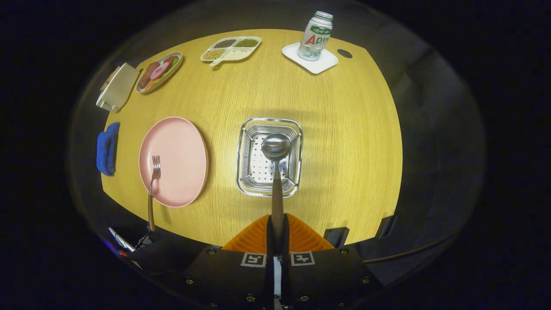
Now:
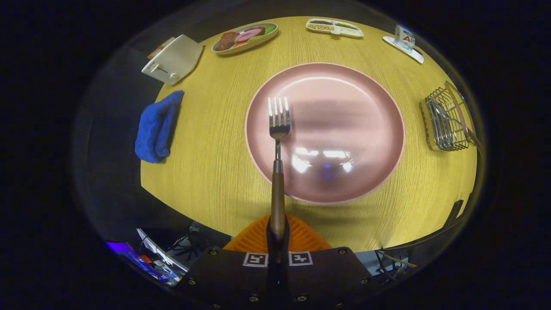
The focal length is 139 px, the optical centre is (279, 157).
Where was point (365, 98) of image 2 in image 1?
[187, 142]
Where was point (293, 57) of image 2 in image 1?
[166, 104]
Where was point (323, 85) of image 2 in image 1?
[168, 133]
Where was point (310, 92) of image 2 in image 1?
[162, 140]
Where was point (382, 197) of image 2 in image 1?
[195, 208]
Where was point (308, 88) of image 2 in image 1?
[161, 137]
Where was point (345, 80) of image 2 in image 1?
[180, 128]
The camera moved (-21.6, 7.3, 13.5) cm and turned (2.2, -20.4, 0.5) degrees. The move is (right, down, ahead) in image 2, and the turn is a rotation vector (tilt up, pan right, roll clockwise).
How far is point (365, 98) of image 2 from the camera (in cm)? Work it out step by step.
In image 1: (187, 142)
Lens distortion: too large to triangulate
Depth by eye ~ 15.2 cm
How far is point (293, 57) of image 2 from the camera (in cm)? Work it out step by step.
In image 1: (166, 104)
Lens distortion: too large to triangulate
Depth by eye ~ 19.6 cm
